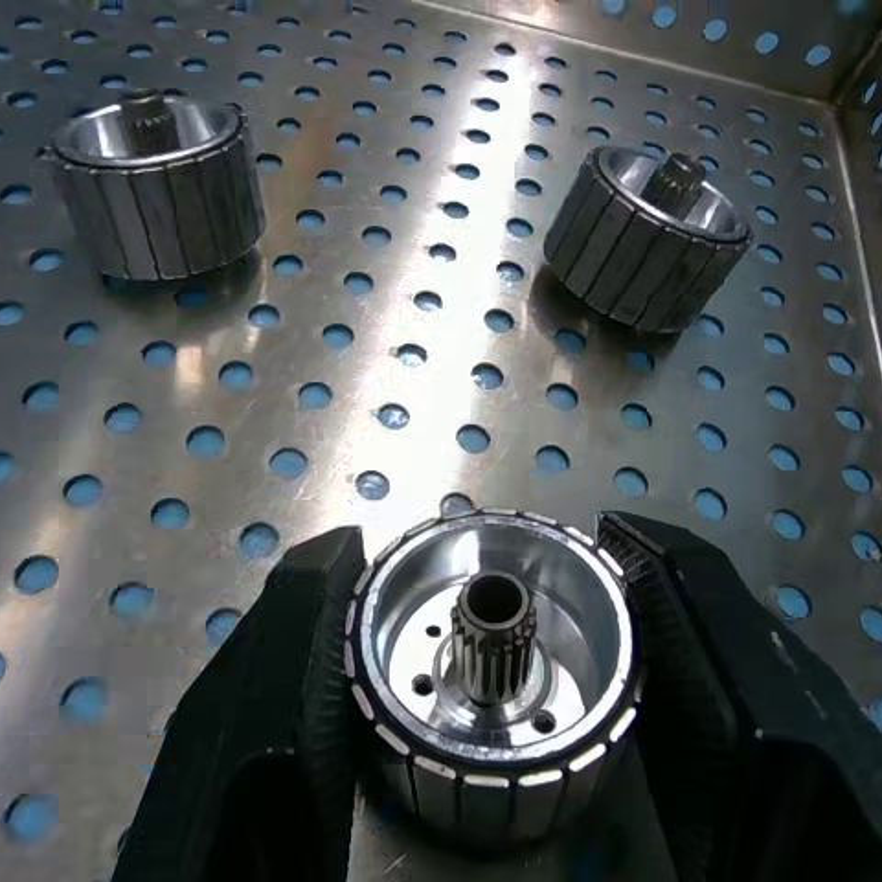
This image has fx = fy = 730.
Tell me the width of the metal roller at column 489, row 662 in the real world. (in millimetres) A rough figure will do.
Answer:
About 33mm
